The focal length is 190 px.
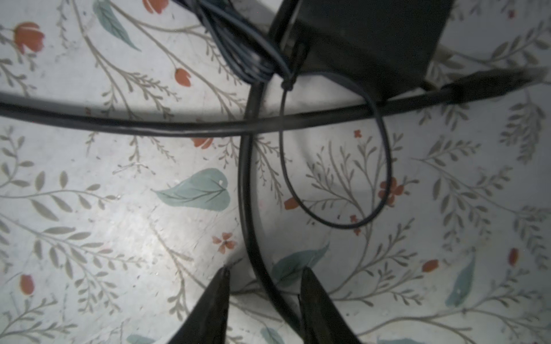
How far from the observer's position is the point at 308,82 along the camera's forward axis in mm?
90

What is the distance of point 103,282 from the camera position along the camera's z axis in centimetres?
9.3

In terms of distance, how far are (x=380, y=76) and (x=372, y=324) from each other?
0.392 feet

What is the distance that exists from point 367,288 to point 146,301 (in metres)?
0.114

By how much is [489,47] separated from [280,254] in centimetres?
14.1

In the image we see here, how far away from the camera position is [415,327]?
10.9 centimetres

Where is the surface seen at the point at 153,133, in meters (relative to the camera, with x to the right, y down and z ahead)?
(-0.048, -0.014, 0.083)

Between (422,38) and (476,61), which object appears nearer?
(422,38)

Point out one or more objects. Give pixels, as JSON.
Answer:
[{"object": "black power adapter", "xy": [372, 36]}]

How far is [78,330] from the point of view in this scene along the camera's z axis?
9.5cm

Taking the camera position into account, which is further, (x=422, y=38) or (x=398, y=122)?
(x=398, y=122)

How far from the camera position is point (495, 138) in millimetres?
100

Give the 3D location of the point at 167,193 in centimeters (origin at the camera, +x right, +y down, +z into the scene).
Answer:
(-4.6, 1.1, 9.0)

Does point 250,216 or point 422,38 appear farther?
point 250,216

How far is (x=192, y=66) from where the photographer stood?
0.085 metres

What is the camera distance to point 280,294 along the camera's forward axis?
10.0 centimetres

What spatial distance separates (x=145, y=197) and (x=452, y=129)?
0.506ft

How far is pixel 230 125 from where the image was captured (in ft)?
0.274
